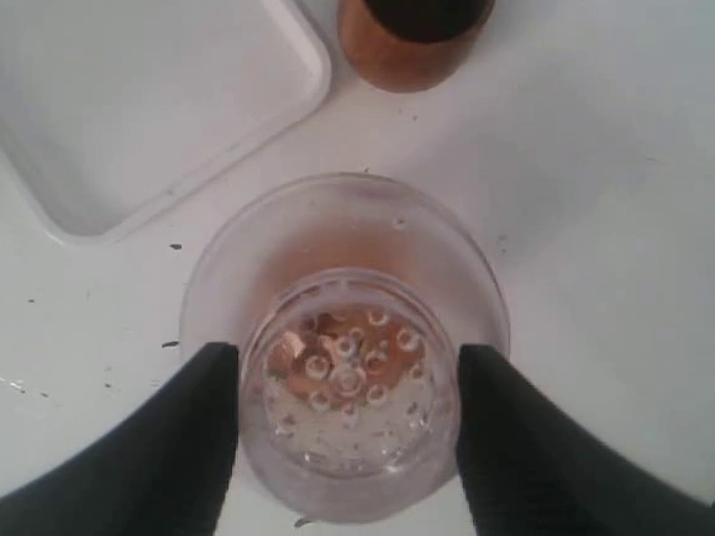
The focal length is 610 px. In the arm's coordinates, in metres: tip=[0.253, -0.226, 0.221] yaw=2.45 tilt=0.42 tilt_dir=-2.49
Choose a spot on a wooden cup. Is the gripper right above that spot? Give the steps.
Wooden cup: pixel (415, 8)
Going straight down, the gripper lands at: (346, 378)
Gap right in the picture ≈ 0.056 m
Gap up in the picture ≈ 0.147 m
Picture right, in the arm's axes = (cos(yaw), sin(yaw)) = (cos(2.45), sin(2.45)) = (-0.770, 0.638)
Picture up, in the arm's axes = (-sin(yaw), cos(yaw)) = (-0.638, -0.770)
Move = gap right × picture right + gap up × picture up = 0.056 × (-0.770, 0.638) + 0.147 × (-0.638, -0.770) = (-0.137, -0.077) m
Goal = tip + move = (0.253, -0.226) + (-0.137, -0.077) = (0.116, -0.303) m
Distance to move = √((-0.137)² + (-0.077)²) = 0.157 m
Lined up (within 0.02 m)? 0.157 ≥ 0.02, so no
